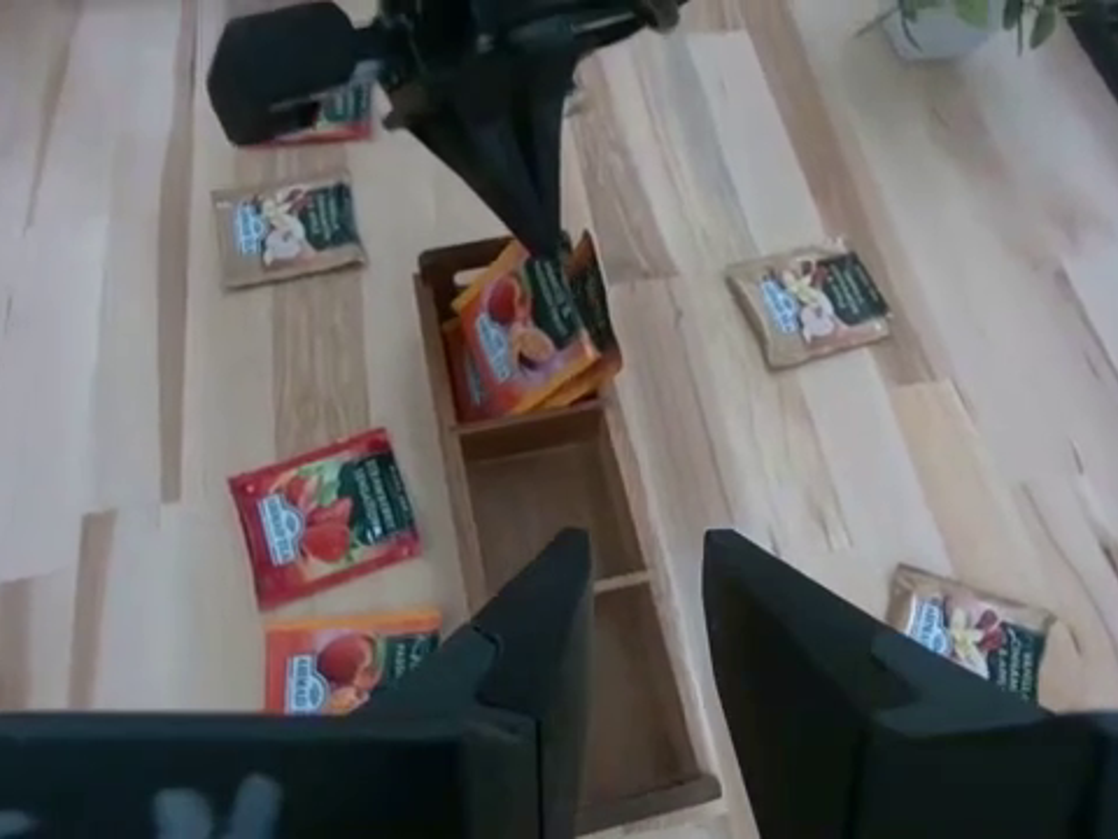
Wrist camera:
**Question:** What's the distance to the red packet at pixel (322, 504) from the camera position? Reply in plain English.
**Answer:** The red packet at pixel (322, 504) appears at a camera distance of 0.352 m.

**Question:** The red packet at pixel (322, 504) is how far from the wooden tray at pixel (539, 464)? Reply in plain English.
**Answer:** The segment joining the wooden tray at pixel (539, 464) and the red packet at pixel (322, 504) has a length of 0.102 m.

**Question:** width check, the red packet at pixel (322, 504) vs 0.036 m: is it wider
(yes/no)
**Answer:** yes

